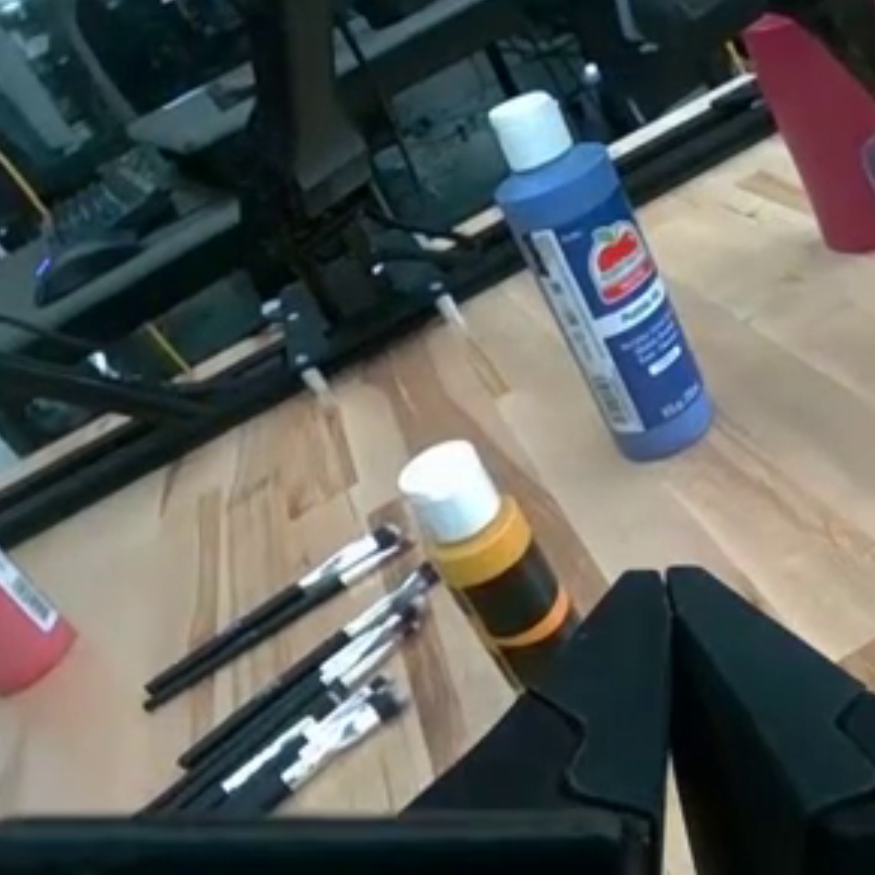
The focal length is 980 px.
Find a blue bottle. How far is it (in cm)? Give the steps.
Position in the image: (559, 194)
Edge pixels: (520, 99), (672, 454)
Span in the image = sqrt((672 - 520)^2 + (454 - 99)^2) = 386 px
Physical span ≈ 16.6 cm
Distance = focal length * physical span / span in the image = 980 * 16.6 / 386 = 42.1 cm
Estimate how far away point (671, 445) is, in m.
0.45
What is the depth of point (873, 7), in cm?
36.6
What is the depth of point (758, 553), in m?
0.37
